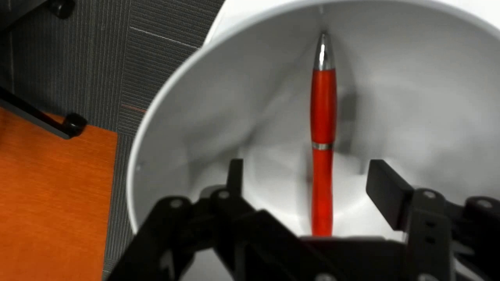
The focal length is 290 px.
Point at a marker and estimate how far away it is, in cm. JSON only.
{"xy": [324, 109], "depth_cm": 14.2}
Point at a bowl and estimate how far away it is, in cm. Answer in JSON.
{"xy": [422, 117], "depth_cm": 15.1}
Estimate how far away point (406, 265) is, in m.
0.074
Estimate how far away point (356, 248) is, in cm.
9.1
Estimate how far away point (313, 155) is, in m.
0.157
